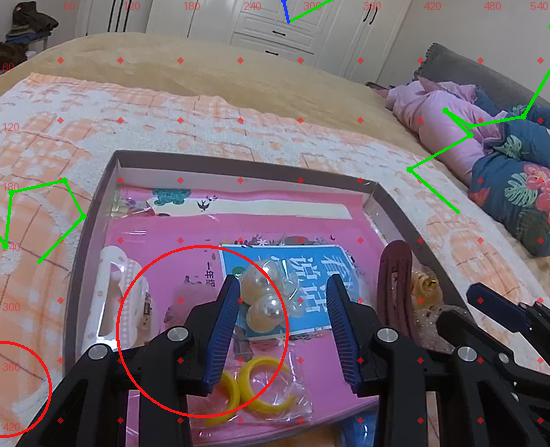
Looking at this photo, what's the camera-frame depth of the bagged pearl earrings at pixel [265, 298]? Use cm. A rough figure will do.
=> 16 cm
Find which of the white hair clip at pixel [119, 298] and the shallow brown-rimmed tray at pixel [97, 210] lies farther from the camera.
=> the shallow brown-rimmed tray
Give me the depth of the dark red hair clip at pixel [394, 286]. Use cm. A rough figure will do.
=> 20 cm
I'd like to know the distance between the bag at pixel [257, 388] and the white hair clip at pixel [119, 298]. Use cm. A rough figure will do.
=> 9 cm
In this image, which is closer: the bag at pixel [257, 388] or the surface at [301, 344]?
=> the bag at pixel [257, 388]
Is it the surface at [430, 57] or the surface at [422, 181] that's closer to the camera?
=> the surface at [422, 181]
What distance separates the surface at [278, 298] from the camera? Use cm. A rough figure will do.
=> 16 cm
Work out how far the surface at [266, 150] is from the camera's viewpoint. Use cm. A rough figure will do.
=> 37 cm
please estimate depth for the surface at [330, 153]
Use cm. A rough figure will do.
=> 42 cm
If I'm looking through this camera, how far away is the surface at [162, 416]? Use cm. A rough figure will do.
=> 5 cm
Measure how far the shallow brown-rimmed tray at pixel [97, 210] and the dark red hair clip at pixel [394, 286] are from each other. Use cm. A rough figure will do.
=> 23 cm
